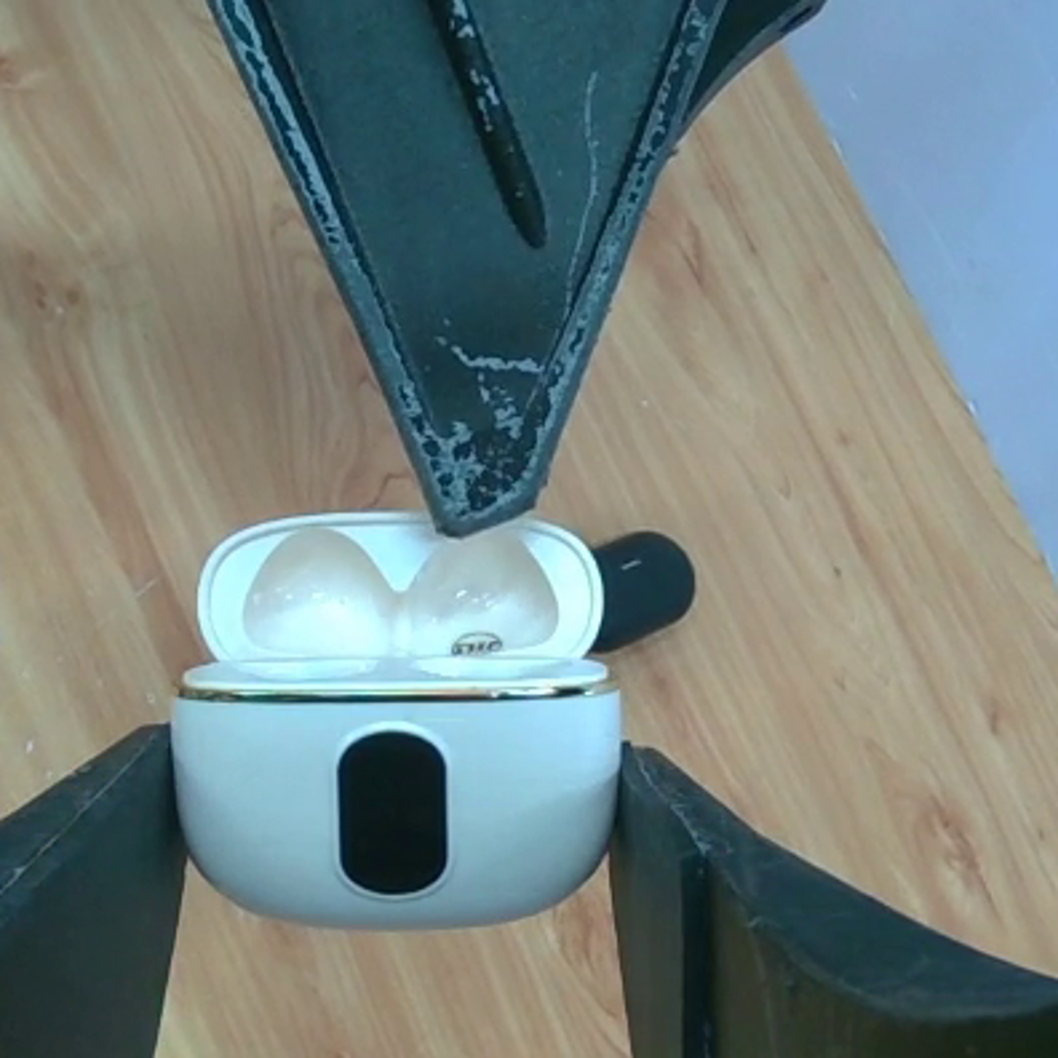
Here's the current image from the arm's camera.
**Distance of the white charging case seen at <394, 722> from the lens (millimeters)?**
126

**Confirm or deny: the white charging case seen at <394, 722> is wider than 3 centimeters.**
Yes

